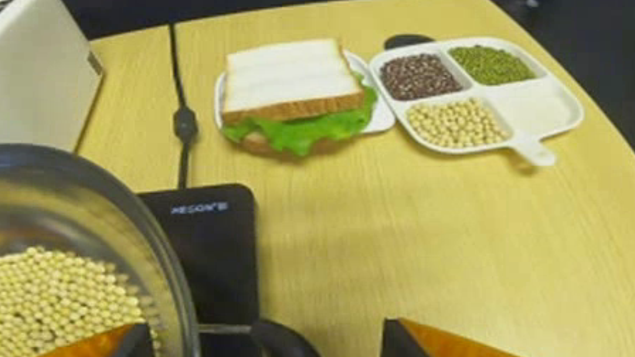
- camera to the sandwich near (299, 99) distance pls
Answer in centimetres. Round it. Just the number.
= 29
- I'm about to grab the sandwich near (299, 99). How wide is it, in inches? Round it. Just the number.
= 4
